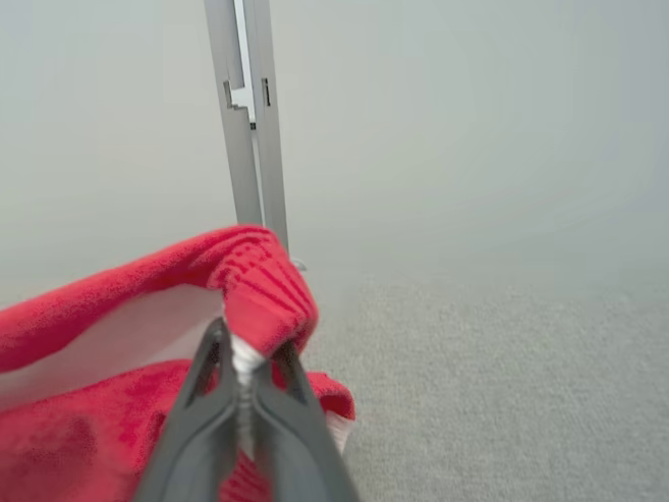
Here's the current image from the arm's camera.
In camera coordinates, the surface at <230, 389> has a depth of 80 millimeters.
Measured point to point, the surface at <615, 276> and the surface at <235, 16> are 514 millimeters apart.
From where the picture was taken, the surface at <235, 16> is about 650 millimeters away.
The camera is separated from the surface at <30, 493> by 123 millimeters.
